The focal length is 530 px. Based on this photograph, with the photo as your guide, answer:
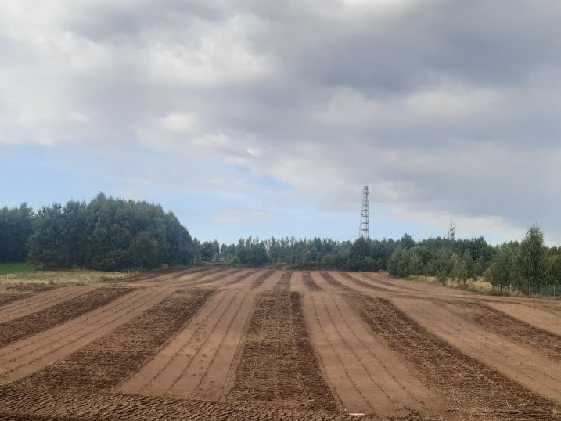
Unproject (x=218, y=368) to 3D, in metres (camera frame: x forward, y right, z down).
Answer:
(13.51, -1.63, 4.19)

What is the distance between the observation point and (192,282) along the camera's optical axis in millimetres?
44771

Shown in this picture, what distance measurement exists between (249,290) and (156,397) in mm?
22274

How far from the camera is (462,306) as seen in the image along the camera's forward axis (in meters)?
26.7

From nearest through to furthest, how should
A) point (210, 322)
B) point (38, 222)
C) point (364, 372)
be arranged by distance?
point (364, 372) → point (210, 322) → point (38, 222)

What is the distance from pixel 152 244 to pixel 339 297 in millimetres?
39823

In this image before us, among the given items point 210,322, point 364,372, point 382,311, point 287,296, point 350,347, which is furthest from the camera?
point 287,296

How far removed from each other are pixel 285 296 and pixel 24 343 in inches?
667

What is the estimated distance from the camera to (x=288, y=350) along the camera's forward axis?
53.8 feet

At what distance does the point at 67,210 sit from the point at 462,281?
46.1 metres

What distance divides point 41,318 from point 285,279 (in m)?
33.6

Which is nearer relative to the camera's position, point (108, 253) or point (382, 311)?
point (382, 311)

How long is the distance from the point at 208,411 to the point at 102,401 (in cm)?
219

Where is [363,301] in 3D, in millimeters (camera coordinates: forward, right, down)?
(28979, 4493, 5038)

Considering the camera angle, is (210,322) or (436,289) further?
(436,289)

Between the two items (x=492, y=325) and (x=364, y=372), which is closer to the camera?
(x=364, y=372)

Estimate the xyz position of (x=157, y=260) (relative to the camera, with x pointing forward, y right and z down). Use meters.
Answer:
(69.52, -16.62, 6.76)

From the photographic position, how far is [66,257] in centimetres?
6185

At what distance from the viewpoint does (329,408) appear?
33.6 ft

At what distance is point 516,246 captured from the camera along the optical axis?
1679 inches

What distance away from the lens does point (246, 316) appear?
75.4 ft

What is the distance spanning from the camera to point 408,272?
65.3 meters

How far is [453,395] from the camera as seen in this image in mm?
11586
